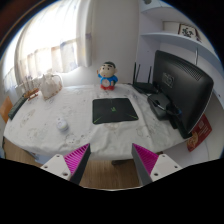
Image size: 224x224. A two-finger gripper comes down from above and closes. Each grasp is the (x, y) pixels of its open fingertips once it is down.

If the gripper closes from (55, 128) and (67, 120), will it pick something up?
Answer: Yes

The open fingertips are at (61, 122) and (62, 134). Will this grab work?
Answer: No

